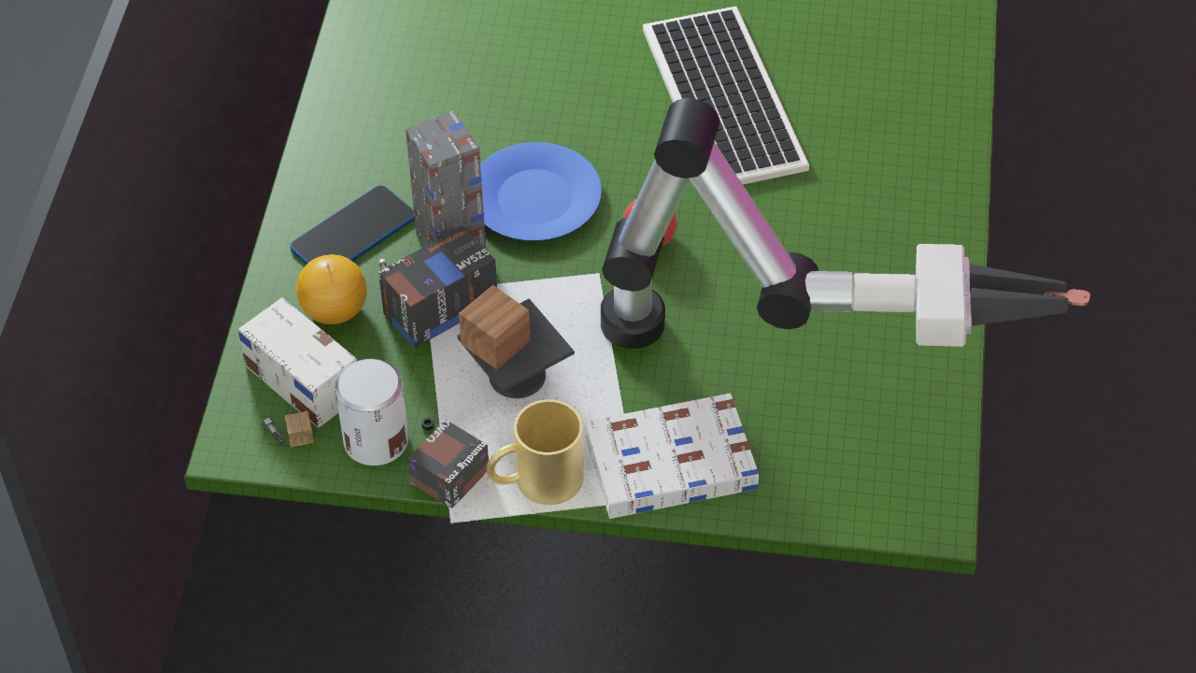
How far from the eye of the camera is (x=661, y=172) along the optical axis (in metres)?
2.484

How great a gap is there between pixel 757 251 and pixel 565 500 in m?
0.353

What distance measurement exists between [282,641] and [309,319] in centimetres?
77.6

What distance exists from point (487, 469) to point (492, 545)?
942mm

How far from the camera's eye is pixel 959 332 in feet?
8.079

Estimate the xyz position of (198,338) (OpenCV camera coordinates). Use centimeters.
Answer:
(-58.2, 0.3, 334.7)

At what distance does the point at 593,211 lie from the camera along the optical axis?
282.5 centimetres

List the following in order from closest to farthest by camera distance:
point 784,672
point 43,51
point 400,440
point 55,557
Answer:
point 400,440 → point 55,557 → point 784,672 → point 43,51

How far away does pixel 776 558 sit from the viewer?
3.437 metres

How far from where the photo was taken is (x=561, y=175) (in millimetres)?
2879

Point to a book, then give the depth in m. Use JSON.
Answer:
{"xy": [671, 455], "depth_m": 2.575}

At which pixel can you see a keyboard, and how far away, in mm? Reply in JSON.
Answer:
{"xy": [732, 86], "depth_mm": 2958}

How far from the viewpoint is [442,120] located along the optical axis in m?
2.682

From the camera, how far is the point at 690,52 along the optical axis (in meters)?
2.997

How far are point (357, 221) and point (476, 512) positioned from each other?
1.508 ft

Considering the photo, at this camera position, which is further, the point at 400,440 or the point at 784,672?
the point at 784,672

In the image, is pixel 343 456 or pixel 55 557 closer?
pixel 343 456

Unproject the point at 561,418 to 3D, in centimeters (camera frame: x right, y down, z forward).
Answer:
(-4.1, 9.1, 255.8)

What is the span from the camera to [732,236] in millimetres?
2497
